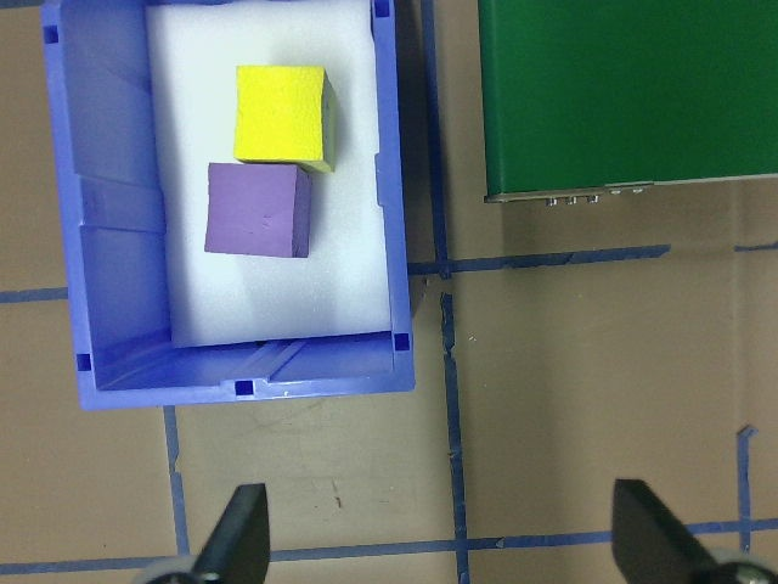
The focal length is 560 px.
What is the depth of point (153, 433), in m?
0.484
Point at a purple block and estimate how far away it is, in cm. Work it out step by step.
Pixel: (257, 211)
Edge pixels: (209, 207), (311, 212)
Apparent size = √((311 - 209)² + (212 - 207)²) = 102 px
Physical size ≈ 7.4 cm
Distance from the camera = focal length · physical size / apparent size = 560 · 7.4 / 102 = 40.6 cm
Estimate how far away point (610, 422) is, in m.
0.470
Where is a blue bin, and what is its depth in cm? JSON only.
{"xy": [111, 243], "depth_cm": 36.6}
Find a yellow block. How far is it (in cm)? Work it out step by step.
Pixel: (282, 112)
Edge pixels: (282, 162), (284, 66)
Apparent size = √((284 - 282)² + (162 - 66)²) = 96 px
Physical size ≈ 6.2 cm
Distance from the camera = focal length · physical size / apparent size = 560 · 6.2 / 96 = 36.2 cm
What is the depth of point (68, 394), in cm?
48.3
